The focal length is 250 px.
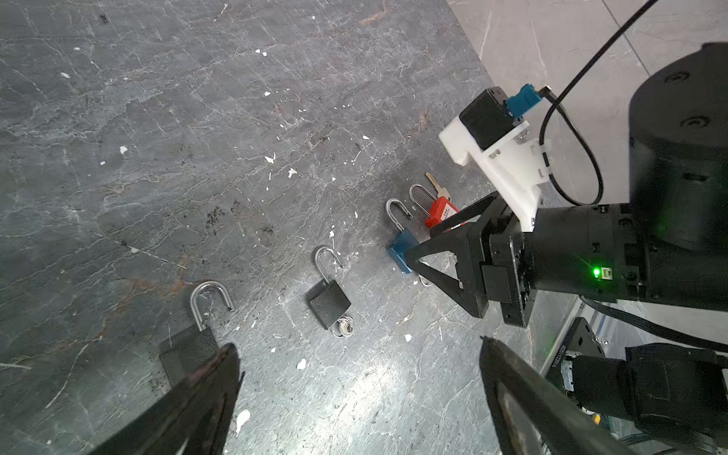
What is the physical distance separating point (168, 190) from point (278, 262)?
0.344 ft

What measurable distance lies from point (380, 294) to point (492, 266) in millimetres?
127

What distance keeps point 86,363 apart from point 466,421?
0.326 meters

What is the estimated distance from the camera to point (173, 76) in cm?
24.0

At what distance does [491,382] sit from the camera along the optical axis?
8.3 cm

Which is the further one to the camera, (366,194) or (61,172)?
(366,194)

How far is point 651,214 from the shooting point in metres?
0.124

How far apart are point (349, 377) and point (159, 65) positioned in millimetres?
321

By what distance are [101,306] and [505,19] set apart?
2.453 ft

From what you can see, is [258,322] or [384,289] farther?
[384,289]

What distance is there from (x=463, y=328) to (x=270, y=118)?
0.316m

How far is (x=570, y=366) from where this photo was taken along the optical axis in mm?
349

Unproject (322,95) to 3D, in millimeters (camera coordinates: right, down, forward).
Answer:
(-51, -138, 315)

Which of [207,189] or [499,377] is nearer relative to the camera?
[499,377]

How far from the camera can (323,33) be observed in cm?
34.9

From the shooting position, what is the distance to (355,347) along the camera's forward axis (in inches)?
9.49

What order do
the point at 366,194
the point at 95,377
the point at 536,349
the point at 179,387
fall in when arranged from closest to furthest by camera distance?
1. the point at 179,387
2. the point at 95,377
3. the point at 366,194
4. the point at 536,349

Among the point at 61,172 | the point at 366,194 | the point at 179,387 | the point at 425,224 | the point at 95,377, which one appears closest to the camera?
the point at 179,387

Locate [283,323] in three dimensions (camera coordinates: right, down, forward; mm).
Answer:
(-69, 87, 219)

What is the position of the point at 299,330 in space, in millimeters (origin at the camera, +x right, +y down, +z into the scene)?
(-56, 94, 224)

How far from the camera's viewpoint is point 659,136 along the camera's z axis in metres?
0.098

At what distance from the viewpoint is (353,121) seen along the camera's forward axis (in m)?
0.327

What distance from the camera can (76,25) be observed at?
215 millimetres
